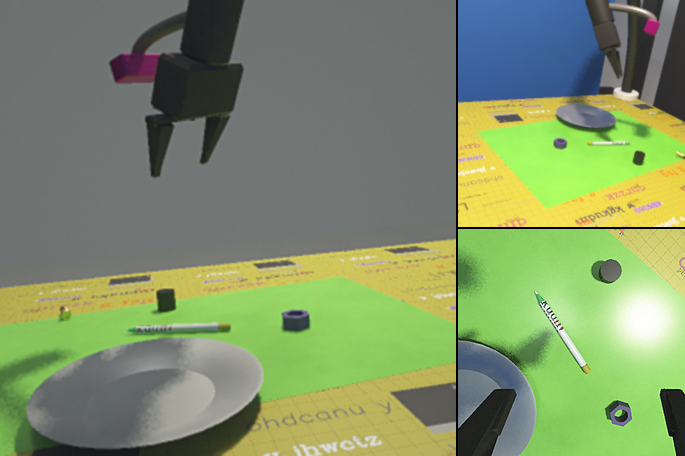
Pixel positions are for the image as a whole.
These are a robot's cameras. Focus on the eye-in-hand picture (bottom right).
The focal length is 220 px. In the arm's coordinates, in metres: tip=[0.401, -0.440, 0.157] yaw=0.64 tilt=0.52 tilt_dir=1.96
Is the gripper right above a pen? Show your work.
Pen: at (563, 333)
Going straight down, the gripper lands at: (581, 337)
Gap right in the picture: about -0.021 m
Gap up in the picture: about 0.006 m
Picture right, in the arm's axes = (cos(yaw), sin(yaw)) = (cos(0.64), sin(0.64)) = (0.802, 0.597)
Picture up, in the arm's axes = (-sin(yaw), cos(yaw)) = (-0.597, 0.802)
Move = gap right * picture right + gap up * picture up = -0.021 * (0.802, 0.597) + 0.006 * (-0.597, 0.802) = (-0.020, -0.008) m
Target = tip + move = (0.401, -0.440) + (-0.020, -0.008) = (0.381, -0.448) m
Distance to move = sqrt((-0.020)^2 + (-0.008)^2) = 0.022 m
Lined up (within 0.02 m)? 0.022 >= 0.02, so no
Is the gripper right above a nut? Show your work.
Nut: at (622, 418)
Going straight down, the gripper lands at: (581, 337)
Gap right in the picture: about 0.049 m
Gap up in the picture: about -0.104 m
Picture right, in the arm's axes = (cos(yaw), sin(yaw)) = (cos(0.64), sin(0.64)) = (0.802, 0.597)
Picture up, in the arm's axes = (-sin(yaw), cos(yaw)) = (-0.597, 0.802)
Move = gap right * picture right + gap up * picture up = 0.049 * (0.802, 0.597) + (-0.104) * (-0.597, 0.802) = (0.101, -0.054) m
Target = tip + move = (0.401, -0.440) + (0.101, -0.054) = (0.502, -0.494) m
Distance to move = sqrt(0.101^2 + (-0.054)^2) = 0.115 m
Lined up (within 0.02 m)? 0.115 >= 0.02, so no
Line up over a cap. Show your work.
Cap: at (610, 271)
Going straight down, the gripper lands at: (581, 337)
Gap right in the picture: about 0.031 m
Gap up in the picture: about 0.072 m
Picture right, in the arm's axes = (cos(yaw), sin(yaw)) = (cos(0.64), sin(0.64)) = (0.802, 0.597)
Picture up, in the arm's axes = (-sin(yaw), cos(yaw)) = (-0.597, 0.802)
Move = gap right * picture right + gap up * picture up = 0.031 * (0.802, 0.597) + 0.072 * (-0.597, 0.802) = (-0.018, 0.076) m
Target = tip + move = (0.401, -0.440) + (-0.018, 0.076) = (0.383, -0.364) m
Distance to move = sqrt((-0.018)^2 + 0.076^2) = 0.078 m
Lined up before the move (within 0.02 m)? 0.078 >= 0.02, so no
